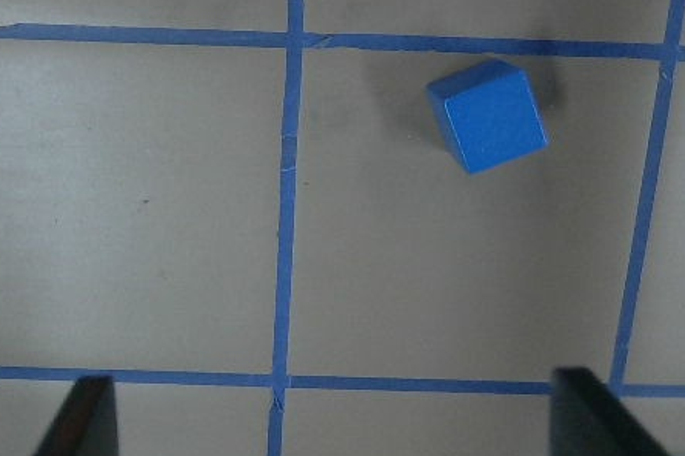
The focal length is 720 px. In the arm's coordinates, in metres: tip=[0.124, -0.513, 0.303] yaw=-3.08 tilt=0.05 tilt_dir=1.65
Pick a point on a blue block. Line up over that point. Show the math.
Blue block: pixel (485, 110)
Where the gripper would land: (294, 142)
Offset right in the picture ≈ 0.108 m
Offset up in the picture ≈ 0.025 m
Picture right, in the arm's axes = (cos(yaw), sin(yaw)) = (cos(-3.08), sin(-3.08)) = (-0.998, -0.062)
Picture up, in the arm's axes = (-sin(yaw), cos(yaw)) = (0.062, -0.998)
Move = offset right × picture right + offset up × picture up = 0.108 × (-0.998, -0.062) + 0.025 × (0.062, -0.998) = (-0.106, -0.032) m
Goal = tip + move = (0.124, -0.513) + (-0.106, -0.032) = (0.018, -0.545) m
Distance to move = √((-0.106)² + (-0.032)²) = 0.111 m
Lined up already (within 0.02 m)? 0.111 ≥ 0.02, so no
